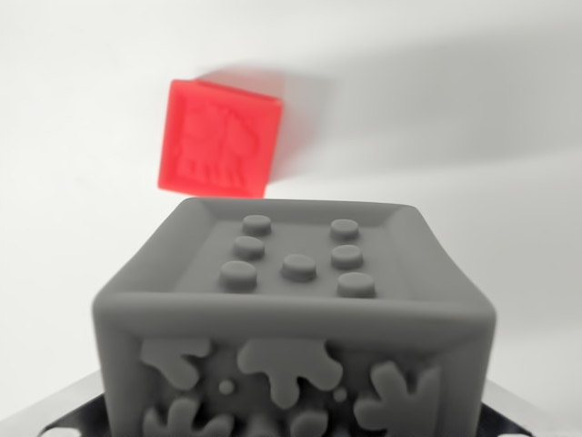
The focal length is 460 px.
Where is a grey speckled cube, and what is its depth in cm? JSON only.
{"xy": [264, 318], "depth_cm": 6.9}
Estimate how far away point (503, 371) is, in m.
0.32
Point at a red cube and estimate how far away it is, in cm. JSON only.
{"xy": [221, 127], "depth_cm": 22.7}
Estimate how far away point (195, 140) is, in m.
0.23
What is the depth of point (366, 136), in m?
0.28
